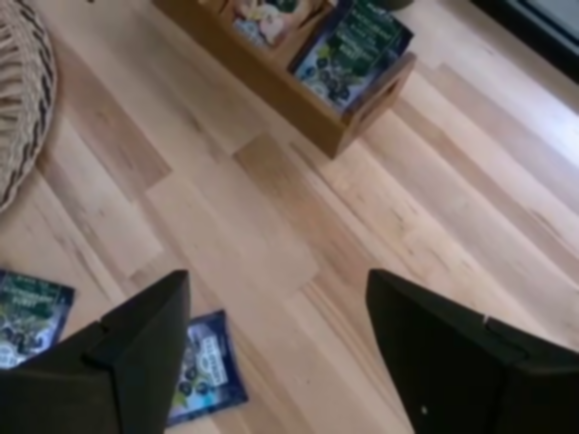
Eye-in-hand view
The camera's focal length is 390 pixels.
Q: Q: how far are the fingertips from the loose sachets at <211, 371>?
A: 18.3cm
